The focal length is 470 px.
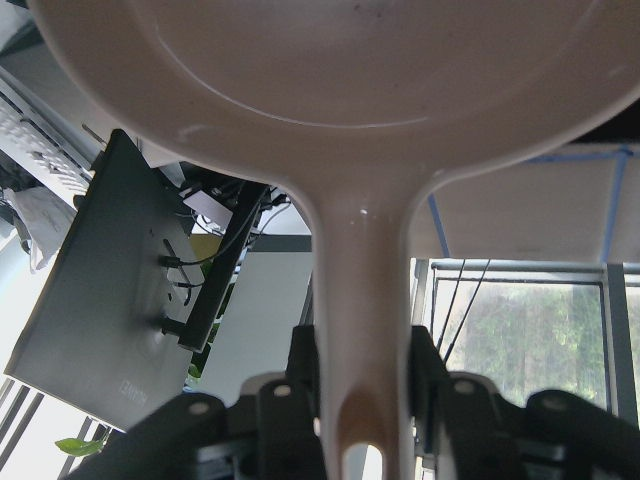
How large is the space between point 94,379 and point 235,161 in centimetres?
59.0

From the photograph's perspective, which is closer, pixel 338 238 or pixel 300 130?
pixel 338 238

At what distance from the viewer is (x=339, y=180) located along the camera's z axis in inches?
5.57

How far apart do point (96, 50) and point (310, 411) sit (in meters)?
0.130

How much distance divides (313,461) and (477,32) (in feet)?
0.512

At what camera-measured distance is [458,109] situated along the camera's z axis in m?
0.173

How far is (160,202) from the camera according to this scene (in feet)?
2.442

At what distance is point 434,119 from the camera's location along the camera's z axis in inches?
6.81

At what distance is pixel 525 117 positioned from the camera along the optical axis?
0.153m

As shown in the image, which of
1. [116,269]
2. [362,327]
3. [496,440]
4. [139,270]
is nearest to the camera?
[496,440]

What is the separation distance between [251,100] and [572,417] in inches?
5.80

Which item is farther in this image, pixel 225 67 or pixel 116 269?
pixel 116 269

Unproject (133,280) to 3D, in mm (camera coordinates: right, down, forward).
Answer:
(-288, 63, 693)

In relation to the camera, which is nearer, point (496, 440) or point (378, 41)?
point (496, 440)

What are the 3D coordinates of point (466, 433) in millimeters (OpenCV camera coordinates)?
(26, 37, 88)

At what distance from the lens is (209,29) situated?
0.572 feet

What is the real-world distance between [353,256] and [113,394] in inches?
26.06

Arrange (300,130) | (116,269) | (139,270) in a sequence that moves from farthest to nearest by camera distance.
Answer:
(139,270) > (116,269) > (300,130)

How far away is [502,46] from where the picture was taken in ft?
0.554

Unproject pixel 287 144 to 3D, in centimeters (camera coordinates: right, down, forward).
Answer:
(-1.4, -3.3, 16.2)

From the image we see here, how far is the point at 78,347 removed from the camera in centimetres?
58.1

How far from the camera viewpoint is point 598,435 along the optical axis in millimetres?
93

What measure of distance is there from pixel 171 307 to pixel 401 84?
73.0cm
